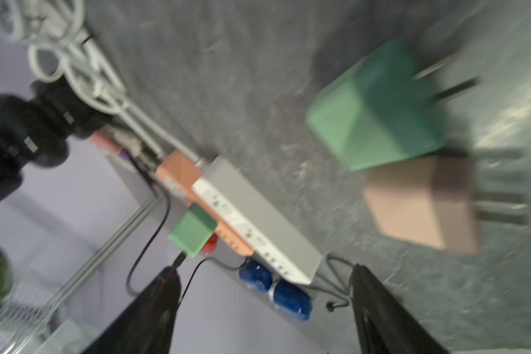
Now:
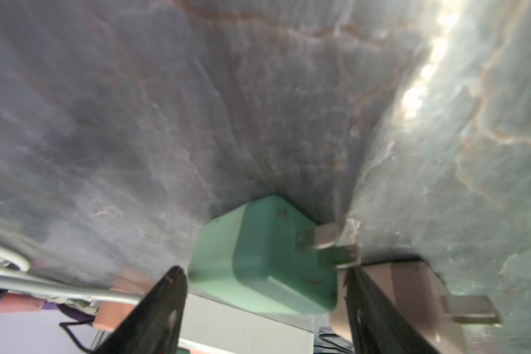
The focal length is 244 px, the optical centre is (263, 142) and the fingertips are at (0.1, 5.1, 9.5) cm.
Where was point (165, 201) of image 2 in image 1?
[267, 40]
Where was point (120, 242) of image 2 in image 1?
[210, 88]
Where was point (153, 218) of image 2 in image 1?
[250, 61]
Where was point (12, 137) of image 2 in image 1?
out of view
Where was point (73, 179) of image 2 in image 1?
[210, 3]
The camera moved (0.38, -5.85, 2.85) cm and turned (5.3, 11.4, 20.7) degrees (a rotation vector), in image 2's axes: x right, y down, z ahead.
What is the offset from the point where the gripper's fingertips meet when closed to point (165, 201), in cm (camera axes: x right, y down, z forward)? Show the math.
Match in image 1: (267, 40)
Lens distortion: small, but non-square pixels can throw off triangulation
Depth by eye ≈ 10.9 cm
Right of the camera = (x - centre x) × depth / focal length = (165 - 263) × 10.9 / 244 = -4.4 cm
Down from the camera = (y - centre y) × depth / focal length = (201 - 142) × 10.9 / 244 = 2.6 cm
From the fingertips = (right, down, depth) - fingertips = (-4.4, 2.6, 10.9) - (0.1, 5.1, 9.5) = (-4.5, -2.5, 1.4) cm
Would the fingertips close on that exact spot? no
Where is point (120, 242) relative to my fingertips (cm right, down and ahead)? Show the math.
Match in image 1: (210, 88)
Lens distortion: small, but non-square pixels can throw off triangulation
Depth by eye ≈ 15.9 cm
Right of the camera ≈ -9.4 cm
Down from the camera ≈ 6.1 cm
From the fingertips = (right, down, depth) - fingertips = (-9.4, 6.1, 15.9) - (0.1, 5.1, 9.5) = (-9.5, 1.0, 6.4) cm
Would the fingertips close on that exact spot? no
